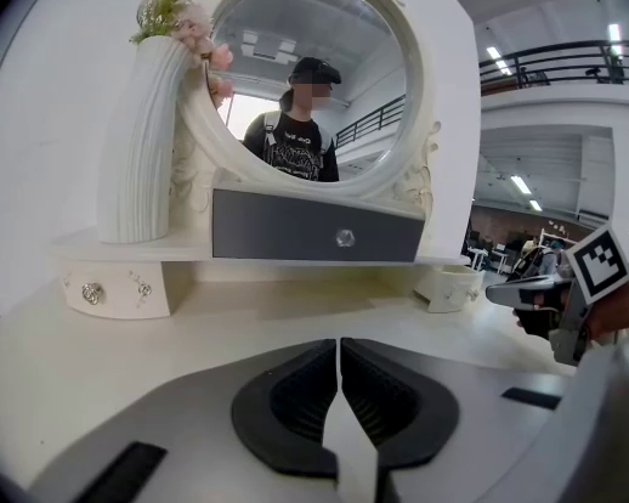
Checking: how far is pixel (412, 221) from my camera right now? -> 20.5 cm
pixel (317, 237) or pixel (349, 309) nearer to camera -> pixel (317, 237)
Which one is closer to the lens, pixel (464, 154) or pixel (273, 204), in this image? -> pixel (273, 204)
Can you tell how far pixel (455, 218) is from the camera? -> 49.5 cm
